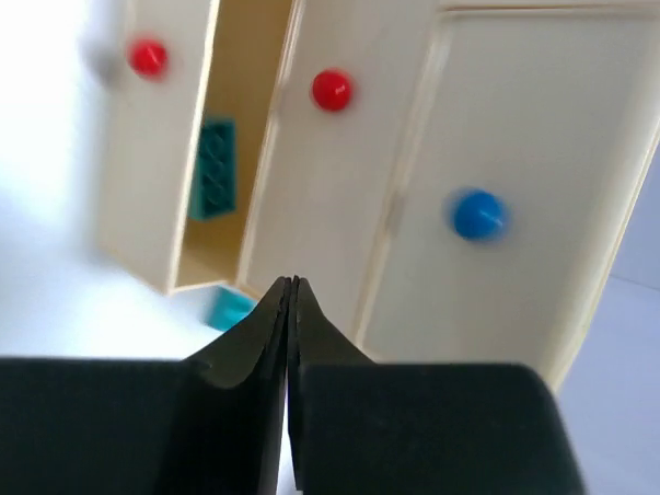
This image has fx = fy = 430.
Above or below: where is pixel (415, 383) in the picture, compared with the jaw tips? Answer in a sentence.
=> In the picture, pixel (415, 383) is below the jaw tips.
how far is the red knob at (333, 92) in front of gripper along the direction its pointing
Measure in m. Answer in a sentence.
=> In the pointing direction, the distance still to close between the jaws and the red knob at (333, 92) is 0.092 metres.
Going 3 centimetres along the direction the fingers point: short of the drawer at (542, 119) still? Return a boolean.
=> True
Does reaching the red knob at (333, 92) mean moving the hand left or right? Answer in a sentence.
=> For alignment with the red knob at (333, 92), the direction of travel is right.
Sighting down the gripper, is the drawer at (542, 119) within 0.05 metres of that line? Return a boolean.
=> False
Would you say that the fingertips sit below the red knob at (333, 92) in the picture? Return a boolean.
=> True.
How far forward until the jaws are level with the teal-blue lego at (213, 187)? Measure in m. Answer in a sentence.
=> The forward offset of the teal-blue lego at (213, 187) from the gripper's fingertips along the approach axis is 0.122 metres.
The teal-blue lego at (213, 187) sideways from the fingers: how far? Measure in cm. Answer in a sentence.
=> The horizontal offset in the image from the tool tip to the teal-blue lego at (213, 187) is 5.7 centimetres to the left.
